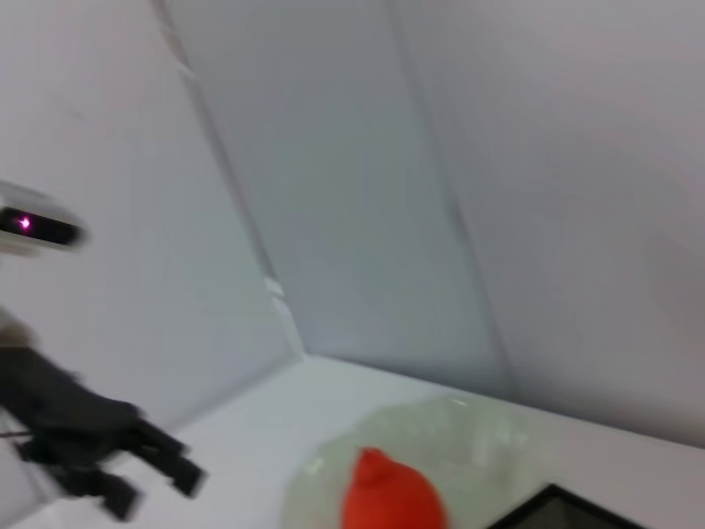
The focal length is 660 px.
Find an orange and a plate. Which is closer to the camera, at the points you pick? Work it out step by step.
Orange: at (391, 497), depth ≈ 49.5 cm
Plate: at (485, 442), depth ≈ 61.1 cm
Depths: 49.5 < 61.1
Closer: orange
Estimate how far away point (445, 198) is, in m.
0.69
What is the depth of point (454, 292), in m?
0.73
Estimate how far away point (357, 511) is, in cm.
49.2
